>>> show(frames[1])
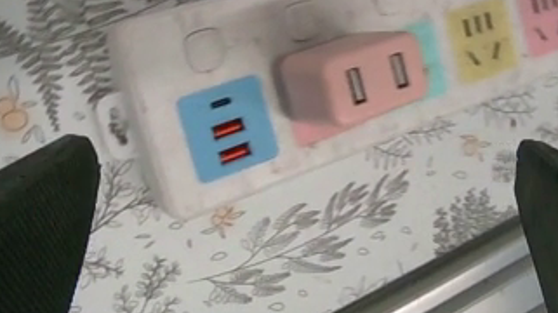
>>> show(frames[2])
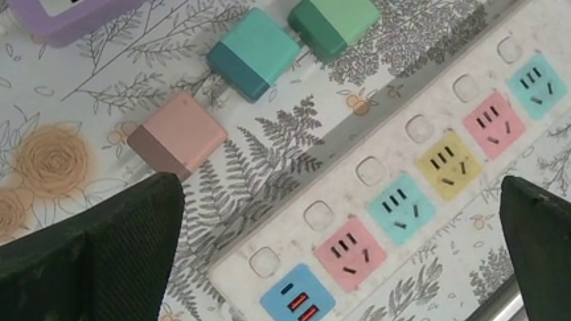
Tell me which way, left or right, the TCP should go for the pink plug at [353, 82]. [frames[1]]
right

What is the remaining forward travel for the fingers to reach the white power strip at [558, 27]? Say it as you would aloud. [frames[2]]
twenty centimetres

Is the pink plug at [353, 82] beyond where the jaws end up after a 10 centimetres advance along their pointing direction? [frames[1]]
no

